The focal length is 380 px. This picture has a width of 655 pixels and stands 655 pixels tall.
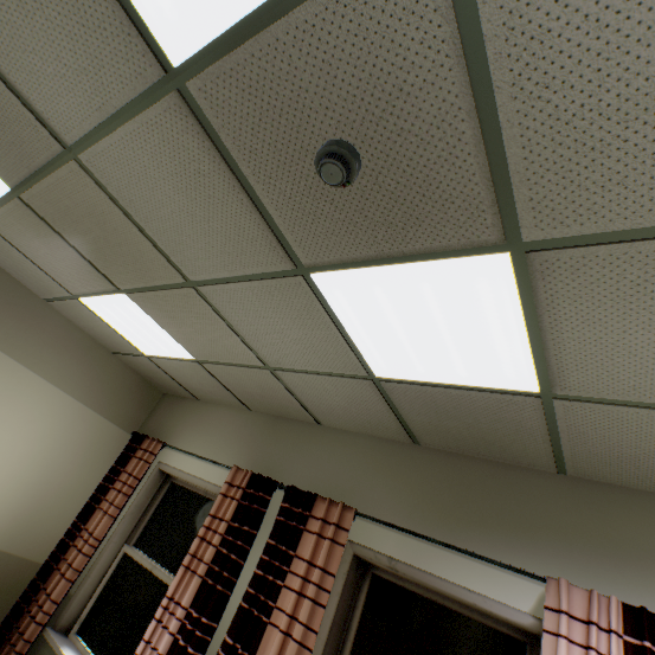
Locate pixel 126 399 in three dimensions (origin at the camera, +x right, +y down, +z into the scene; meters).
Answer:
(-2.75, 0.98, 5.06)

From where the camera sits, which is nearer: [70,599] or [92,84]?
[92,84]

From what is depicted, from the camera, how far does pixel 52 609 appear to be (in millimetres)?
3672

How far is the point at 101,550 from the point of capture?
160 inches

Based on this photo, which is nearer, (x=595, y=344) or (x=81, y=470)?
(x=595, y=344)

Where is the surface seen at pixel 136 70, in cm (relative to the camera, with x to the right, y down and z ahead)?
(-74, -100, 140)

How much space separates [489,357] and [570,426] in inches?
27.0

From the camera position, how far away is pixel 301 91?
4.06 ft

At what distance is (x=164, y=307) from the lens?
306cm

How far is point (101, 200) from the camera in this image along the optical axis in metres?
2.19

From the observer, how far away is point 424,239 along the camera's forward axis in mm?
1536

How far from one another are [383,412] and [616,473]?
56.8 inches

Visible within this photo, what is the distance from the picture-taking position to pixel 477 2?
0.91 m

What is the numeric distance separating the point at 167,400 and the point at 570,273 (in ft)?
17.0

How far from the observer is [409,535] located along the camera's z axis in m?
2.84

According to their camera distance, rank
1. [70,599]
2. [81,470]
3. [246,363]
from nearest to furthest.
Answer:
[246,363]
[70,599]
[81,470]

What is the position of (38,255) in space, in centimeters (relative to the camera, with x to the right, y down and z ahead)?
(-260, -65, 325)

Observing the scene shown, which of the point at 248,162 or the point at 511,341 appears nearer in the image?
the point at 248,162

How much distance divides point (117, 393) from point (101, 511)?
1.41 meters

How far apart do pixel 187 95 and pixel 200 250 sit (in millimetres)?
928

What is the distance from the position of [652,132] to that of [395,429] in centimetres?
256

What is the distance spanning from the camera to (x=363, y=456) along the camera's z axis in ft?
11.2

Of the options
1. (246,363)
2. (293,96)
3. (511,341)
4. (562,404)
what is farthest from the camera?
(246,363)
